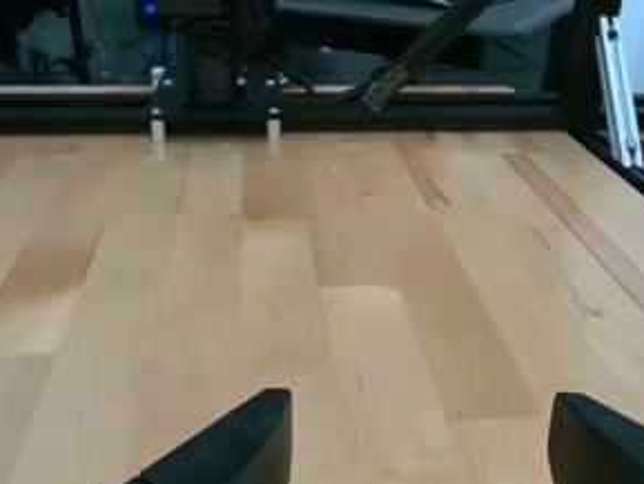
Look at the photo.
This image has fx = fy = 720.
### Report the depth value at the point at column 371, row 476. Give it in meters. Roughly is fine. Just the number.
0.30

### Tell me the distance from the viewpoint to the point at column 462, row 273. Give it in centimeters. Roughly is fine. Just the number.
46

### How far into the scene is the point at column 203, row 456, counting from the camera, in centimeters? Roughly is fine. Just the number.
8

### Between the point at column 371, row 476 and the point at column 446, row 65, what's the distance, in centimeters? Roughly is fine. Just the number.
68

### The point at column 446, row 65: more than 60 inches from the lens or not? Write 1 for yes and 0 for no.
0

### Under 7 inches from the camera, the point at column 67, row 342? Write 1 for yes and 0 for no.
0

